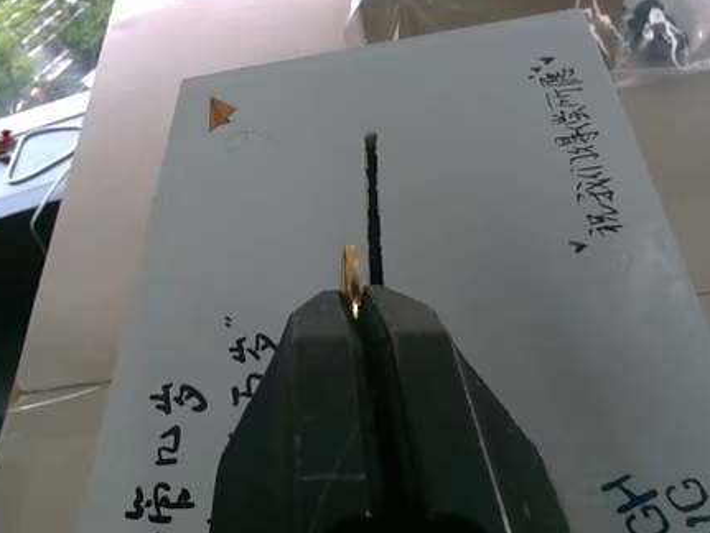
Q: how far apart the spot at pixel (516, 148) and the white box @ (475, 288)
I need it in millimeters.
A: 39 millimeters.
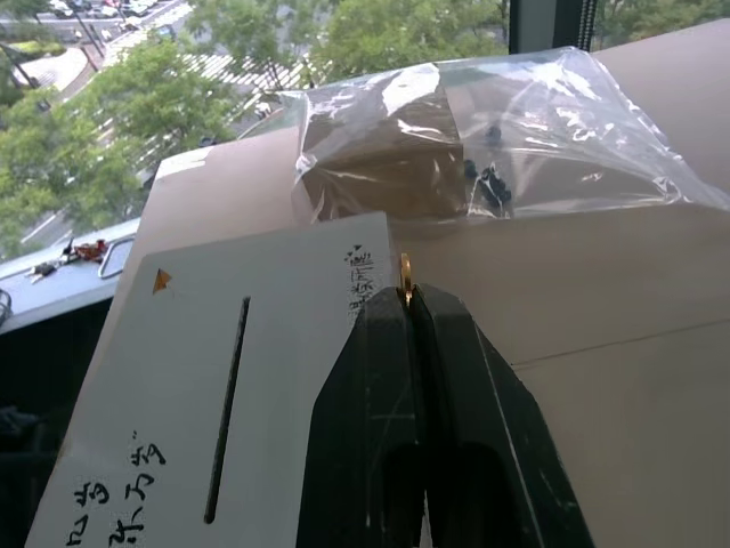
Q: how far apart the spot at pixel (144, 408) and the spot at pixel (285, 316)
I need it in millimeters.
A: 58 millimeters.
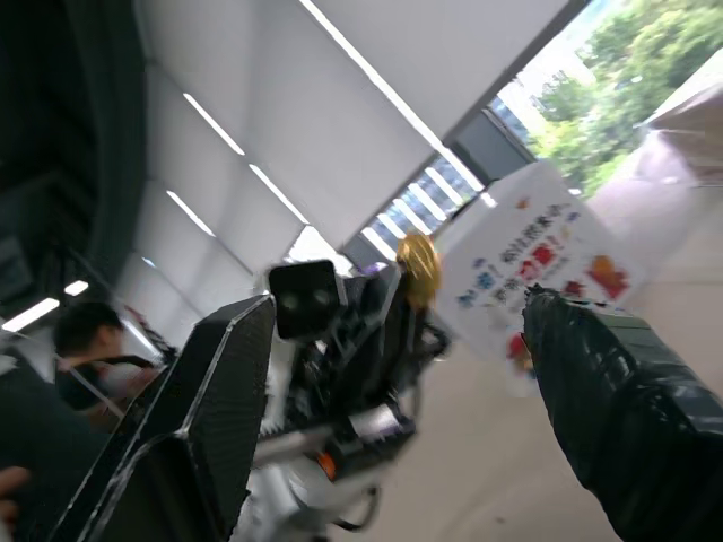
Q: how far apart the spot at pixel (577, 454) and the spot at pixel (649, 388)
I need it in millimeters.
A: 23 millimeters.
